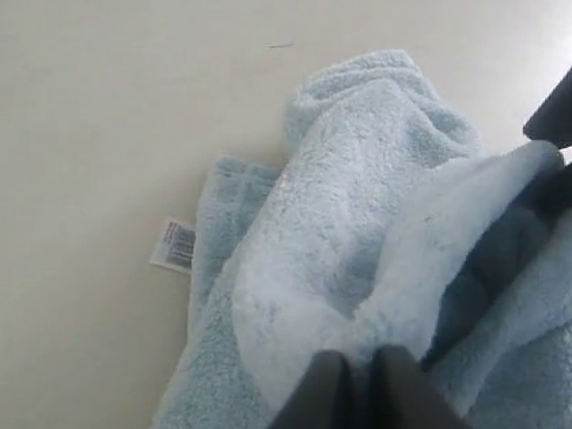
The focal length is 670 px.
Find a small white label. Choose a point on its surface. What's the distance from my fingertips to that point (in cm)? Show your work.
Where the fingertips would meet: at (368, 428), depth ≈ 12.0 cm
Small white label: at (173, 253), depth ≈ 33.1 cm
Ahead = object depth − fingertip depth = 33.1 − 12.0 = 21.1 cm
Right of the fingertips ≈ -9.3 cm
Down from the fingertips ≈ -3.1 cm
Total distance = √(ahead² + right² + down²) = √(21.1² + (-9.3)² + (-3.1)²) = 23.3 cm
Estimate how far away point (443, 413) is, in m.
0.091
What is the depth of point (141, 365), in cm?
29.3
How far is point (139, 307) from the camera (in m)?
0.309
